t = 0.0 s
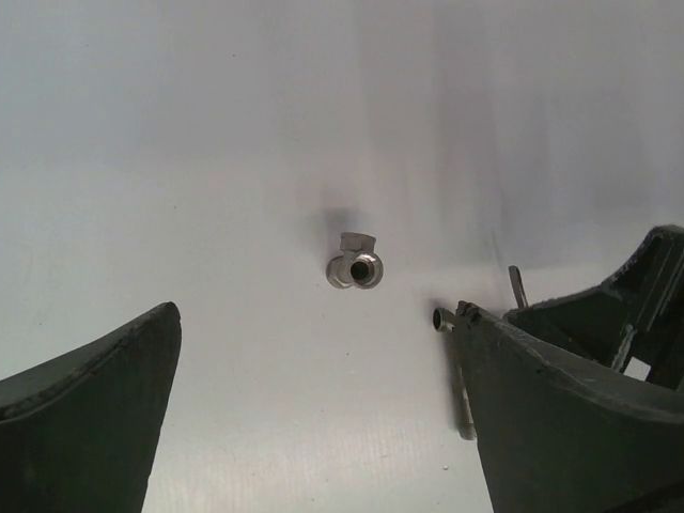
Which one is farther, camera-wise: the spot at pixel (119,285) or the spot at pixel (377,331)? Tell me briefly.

It's the spot at pixel (377,331).

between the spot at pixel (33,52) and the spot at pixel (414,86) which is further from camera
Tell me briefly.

I'd go with the spot at pixel (414,86).

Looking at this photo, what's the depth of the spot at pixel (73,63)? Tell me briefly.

It's 308 millimetres away.

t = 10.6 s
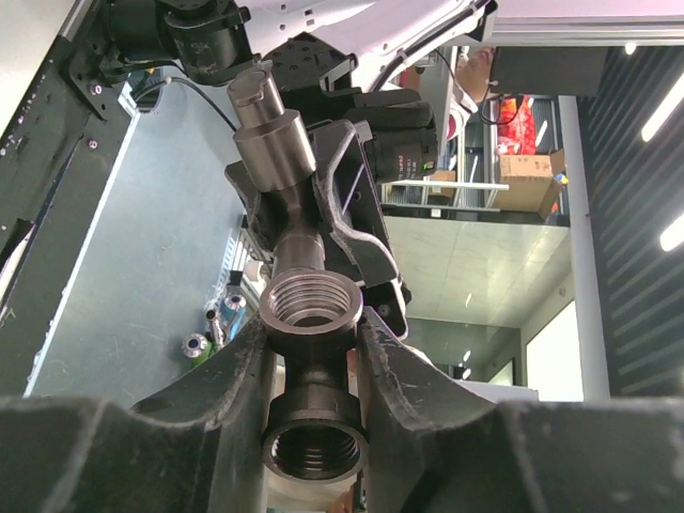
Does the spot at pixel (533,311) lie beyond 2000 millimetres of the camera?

yes

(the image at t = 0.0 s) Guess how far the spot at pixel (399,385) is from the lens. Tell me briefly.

Around 369 millimetres.

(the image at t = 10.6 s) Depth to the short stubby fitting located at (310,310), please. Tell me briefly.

Maybe 129 millimetres.

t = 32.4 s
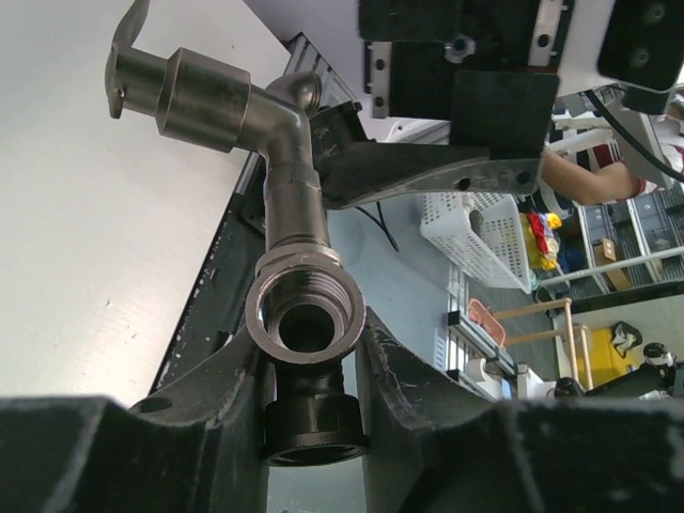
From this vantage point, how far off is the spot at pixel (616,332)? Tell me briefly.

That's 4063 millimetres.

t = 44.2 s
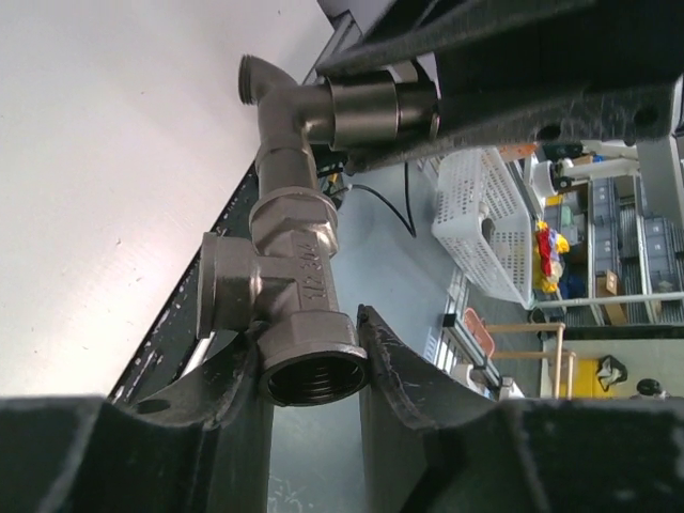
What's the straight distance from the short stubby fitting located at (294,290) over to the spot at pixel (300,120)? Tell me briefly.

Close to 82 millimetres.

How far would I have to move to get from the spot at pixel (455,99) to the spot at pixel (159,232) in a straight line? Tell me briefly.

Roughly 337 millimetres in a straight line.

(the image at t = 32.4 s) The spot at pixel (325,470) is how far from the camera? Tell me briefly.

Estimated at 541 millimetres.

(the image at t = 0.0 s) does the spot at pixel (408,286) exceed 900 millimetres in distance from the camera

no

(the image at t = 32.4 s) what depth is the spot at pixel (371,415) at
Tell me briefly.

The spot at pixel (371,415) sits about 90 millimetres away.

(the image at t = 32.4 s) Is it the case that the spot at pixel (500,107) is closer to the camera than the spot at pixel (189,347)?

yes

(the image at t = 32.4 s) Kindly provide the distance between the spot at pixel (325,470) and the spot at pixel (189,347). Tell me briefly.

The distance is about 228 millimetres.

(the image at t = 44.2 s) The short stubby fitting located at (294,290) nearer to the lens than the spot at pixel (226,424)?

no

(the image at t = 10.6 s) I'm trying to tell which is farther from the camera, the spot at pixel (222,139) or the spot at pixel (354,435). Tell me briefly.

I'd go with the spot at pixel (222,139).

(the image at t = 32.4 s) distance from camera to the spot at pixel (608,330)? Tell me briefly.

Roughly 4072 millimetres from the viewpoint.

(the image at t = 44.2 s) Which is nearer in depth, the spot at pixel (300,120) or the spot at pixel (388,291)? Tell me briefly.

The spot at pixel (300,120) is the nearer one.

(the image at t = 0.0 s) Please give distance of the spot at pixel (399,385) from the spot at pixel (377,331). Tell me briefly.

My estimate is 47 millimetres.

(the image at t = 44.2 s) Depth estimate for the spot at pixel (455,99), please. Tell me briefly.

About 191 millimetres from the camera.

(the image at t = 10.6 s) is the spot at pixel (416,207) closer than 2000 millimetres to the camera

no

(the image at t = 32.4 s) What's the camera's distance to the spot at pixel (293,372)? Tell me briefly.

Roughly 109 millimetres from the viewpoint.

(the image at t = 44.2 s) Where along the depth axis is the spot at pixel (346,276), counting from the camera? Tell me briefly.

Looks like 673 millimetres.

